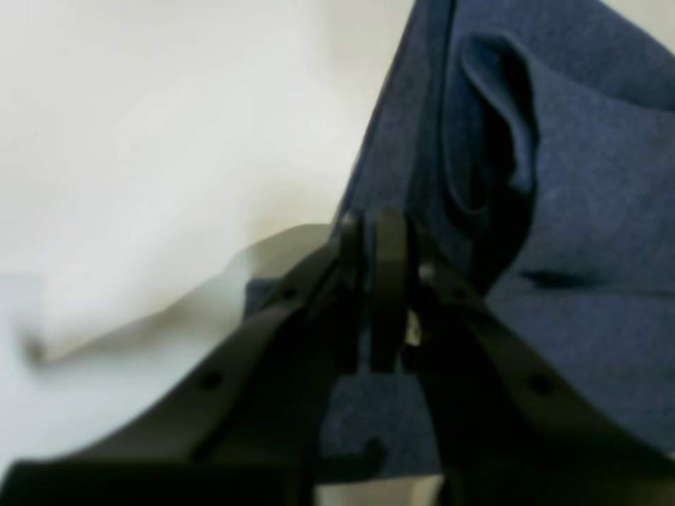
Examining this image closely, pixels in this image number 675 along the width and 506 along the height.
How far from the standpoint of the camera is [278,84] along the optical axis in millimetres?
132

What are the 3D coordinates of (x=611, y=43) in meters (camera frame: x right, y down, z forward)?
(0.115, -0.089, 0.148)

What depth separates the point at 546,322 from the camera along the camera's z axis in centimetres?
15.9

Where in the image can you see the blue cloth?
[631, 246]

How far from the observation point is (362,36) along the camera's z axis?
0.138m

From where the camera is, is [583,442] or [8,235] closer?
[583,442]

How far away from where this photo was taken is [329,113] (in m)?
0.138

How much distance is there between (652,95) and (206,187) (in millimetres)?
199

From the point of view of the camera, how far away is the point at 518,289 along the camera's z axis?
5.93 inches

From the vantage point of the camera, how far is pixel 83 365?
0.125m

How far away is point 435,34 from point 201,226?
10.9 centimetres

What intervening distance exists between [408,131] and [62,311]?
12.6 centimetres

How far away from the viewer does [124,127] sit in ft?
0.399

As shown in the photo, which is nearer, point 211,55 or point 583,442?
point 583,442

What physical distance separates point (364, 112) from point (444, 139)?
0.031 metres

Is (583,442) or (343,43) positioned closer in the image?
(583,442)

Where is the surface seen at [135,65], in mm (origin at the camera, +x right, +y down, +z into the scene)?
(-59, -55, 120)

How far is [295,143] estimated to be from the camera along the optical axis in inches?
5.34
